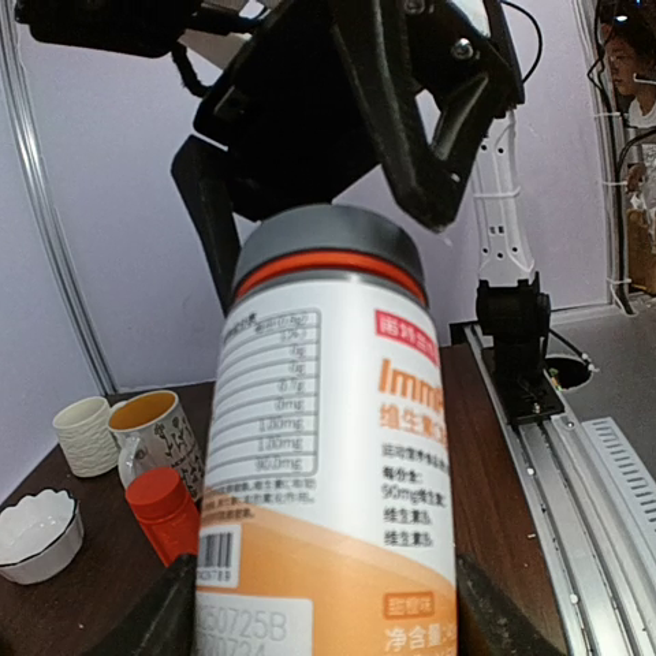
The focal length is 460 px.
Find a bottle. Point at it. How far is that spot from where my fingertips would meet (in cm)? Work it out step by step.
Where the fingertips would meet: at (323, 580), depth: about 9.3 cm
Bottle: at (325, 559), depth: about 6.4 cm
Forward = object depth - fingertip depth = 6.4 - 9.3 = -2.9 cm
Right of the fingertips: about 0.0 cm
Down from the fingertips: about -2.0 cm
Total distance = sqrt(forward^2 + right^2 + down^2) = sqrt((-2.9)^2 + 0.0^2 + (-2.0)^2) = 3.5 cm
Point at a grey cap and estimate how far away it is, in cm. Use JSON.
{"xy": [313, 226], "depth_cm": 10.0}
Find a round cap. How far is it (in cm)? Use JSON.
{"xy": [159, 492], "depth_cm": 35.1}
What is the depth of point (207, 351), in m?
0.869
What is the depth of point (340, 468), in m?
0.072
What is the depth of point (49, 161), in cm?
76.4
